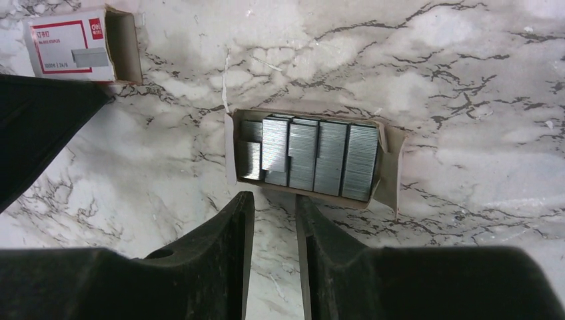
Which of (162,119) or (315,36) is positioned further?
(162,119)

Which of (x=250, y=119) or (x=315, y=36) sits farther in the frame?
(x=250, y=119)

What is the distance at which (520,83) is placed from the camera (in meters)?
0.11

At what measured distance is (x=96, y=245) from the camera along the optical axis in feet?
0.77

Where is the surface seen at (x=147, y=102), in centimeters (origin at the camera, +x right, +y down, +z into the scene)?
(-8.2, -3.5, 17.3)

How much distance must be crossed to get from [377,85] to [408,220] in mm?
64

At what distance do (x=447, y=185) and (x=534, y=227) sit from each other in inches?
1.42

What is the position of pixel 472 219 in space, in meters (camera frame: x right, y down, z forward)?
(0.082, 0.025, 0.125)

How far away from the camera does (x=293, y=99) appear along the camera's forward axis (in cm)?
13.9

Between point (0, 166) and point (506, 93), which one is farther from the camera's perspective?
point (0, 166)

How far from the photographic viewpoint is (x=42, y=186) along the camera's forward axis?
0.24 m

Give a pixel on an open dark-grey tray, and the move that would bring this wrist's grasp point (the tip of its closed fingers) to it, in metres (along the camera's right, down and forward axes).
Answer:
[310, 157], offset (0.017, -0.021, -0.014)

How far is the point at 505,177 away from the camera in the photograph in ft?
0.38

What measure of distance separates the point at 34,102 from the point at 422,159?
0.609 feet

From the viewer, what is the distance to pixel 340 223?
0.485 ft

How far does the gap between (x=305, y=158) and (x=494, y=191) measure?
8.0 centimetres

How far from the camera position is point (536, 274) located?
32 mm

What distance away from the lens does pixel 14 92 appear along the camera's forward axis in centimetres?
13.4
